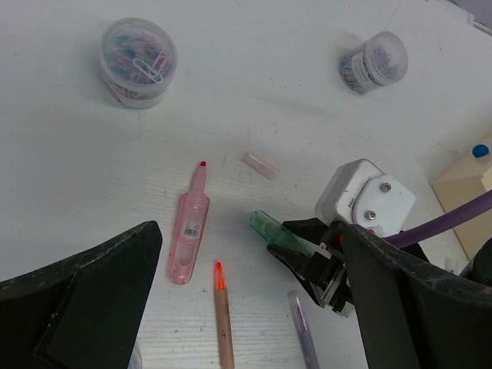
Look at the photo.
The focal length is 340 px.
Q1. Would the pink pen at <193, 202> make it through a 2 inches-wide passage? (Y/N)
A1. Y

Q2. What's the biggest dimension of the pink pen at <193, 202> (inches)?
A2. 4.6

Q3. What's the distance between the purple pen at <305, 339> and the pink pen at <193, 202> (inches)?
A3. 7.3

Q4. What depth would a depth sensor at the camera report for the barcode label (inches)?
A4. 12.2

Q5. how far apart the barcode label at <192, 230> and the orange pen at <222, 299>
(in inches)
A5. 2.8

